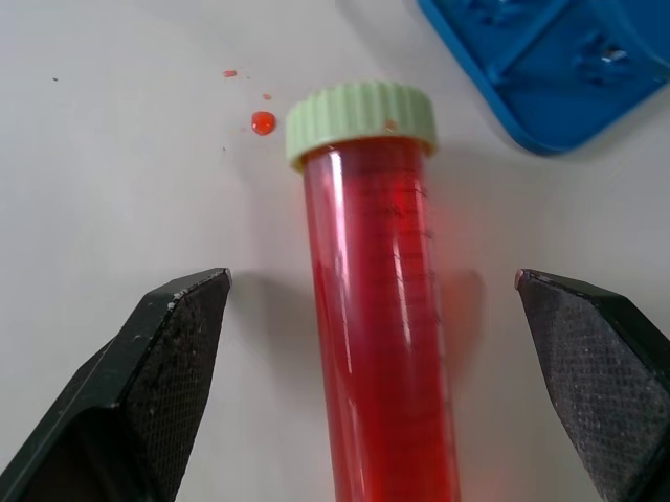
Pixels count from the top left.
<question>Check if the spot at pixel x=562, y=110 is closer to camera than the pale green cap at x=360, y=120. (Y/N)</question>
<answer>N</answer>
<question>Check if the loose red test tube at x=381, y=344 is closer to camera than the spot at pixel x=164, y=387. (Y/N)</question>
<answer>N</answer>
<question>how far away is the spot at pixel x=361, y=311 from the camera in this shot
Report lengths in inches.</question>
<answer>Around 3.5 inches.</answer>
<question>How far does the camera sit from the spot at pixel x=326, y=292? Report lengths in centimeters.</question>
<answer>9.3 centimeters from the camera.</answer>
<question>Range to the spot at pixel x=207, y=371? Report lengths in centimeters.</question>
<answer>8.4 centimeters, roughly.</answer>
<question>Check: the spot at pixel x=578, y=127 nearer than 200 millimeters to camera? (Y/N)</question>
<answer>Y</answer>
